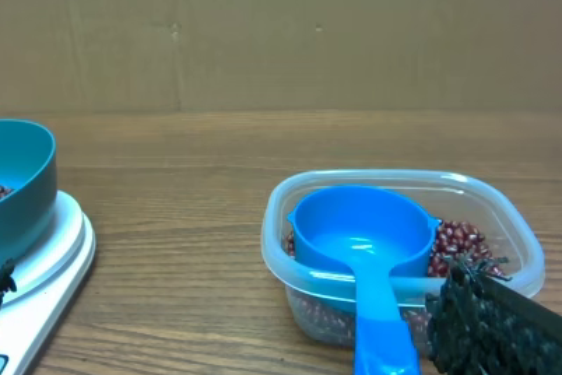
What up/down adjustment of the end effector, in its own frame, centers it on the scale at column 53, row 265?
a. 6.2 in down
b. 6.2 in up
a.
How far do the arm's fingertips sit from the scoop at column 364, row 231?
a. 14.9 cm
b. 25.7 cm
b.
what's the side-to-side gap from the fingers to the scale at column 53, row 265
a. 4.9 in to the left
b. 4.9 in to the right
a.
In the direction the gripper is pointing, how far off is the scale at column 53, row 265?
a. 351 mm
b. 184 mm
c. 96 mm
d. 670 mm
b.
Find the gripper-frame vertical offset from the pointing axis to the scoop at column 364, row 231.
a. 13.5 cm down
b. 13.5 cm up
a.
